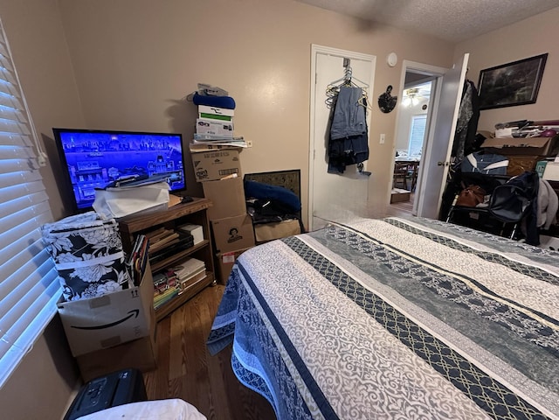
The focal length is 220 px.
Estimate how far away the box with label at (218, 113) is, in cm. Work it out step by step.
Opposite edges: (198, 111), (233, 116)
Physical span: about 29.1 cm
Span in pixels = sqrt((233 - 198)^2 + (116 - 111)^2) = 35 px
Distance from the camera = focal length * physical span / span in pixels = 220 * 29.1 / 35 = 182.9 cm
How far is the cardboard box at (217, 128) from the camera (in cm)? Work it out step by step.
Opposite edges: (195, 126), (233, 130)
Physical span: about 30.4 cm
Span in pixels = sqrt((233 - 195)^2 + (130 - 126)^2) = 38 px
Distance from the camera = focal length * physical span / span in pixels = 220 * 30.4 / 38 = 176.0 cm
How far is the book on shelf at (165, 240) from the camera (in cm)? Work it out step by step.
Opposite edges: (148, 249), (178, 234)
Physical span: about 22.6 cm
Span in pixels = sqrt((178 - 148)^2 + (249 - 234)^2) = 34 px
Distance from the camera = focal length * physical span / span in pixels = 220 * 22.6 / 34 = 146.2 cm
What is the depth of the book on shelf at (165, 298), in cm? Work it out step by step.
Opposite edges: (153, 305), (178, 289)
Physical span: about 20.3 cm
Span in pixels = sqrt((178 - 153)^2 + (305 - 289)^2) = 30 px
Distance from the camera = focal length * physical span / span in pixels = 220 * 20.3 / 30 = 148.9 cm
